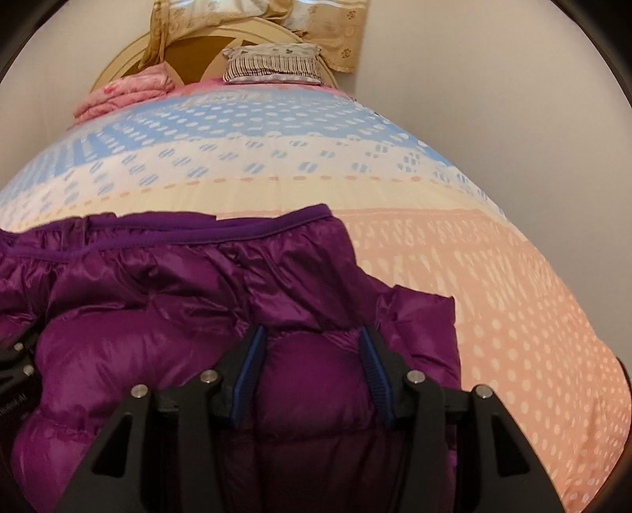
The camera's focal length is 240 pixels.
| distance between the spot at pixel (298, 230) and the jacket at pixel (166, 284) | 0.074 m. |
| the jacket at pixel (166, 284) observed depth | 0.108 m. |
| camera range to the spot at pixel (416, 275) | 0.170 m. |
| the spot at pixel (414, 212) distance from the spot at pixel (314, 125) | 0.300 m. |
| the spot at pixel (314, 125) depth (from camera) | 0.410 m. |
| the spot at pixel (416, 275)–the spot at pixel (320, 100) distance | 0.725 m. |
